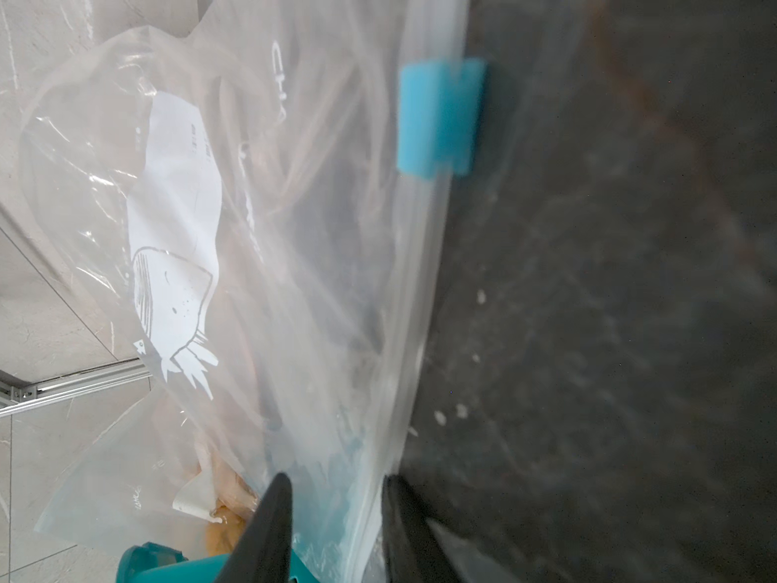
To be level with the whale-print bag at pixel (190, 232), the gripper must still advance 0.10 m.
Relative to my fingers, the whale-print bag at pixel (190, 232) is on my left.
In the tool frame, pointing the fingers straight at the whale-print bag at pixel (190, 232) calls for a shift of 0.08 m left and 0.04 m up.
